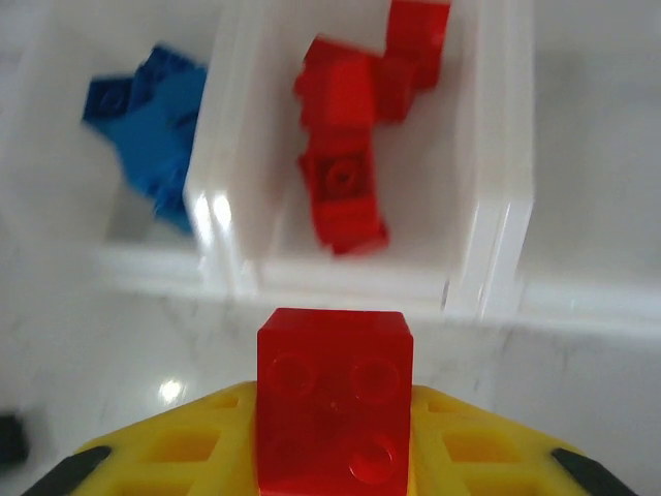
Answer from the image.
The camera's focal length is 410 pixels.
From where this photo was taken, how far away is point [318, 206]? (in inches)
It's about 7.8 in away.

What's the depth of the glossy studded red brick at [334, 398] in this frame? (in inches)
The camera is 3.1 in from the glossy studded red brick at [334, 398].

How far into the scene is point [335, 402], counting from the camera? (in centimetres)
It's 7.9 cm away.

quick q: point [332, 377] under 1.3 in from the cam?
No

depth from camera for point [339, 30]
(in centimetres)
24.3 cm or so.

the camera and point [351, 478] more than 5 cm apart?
Yes

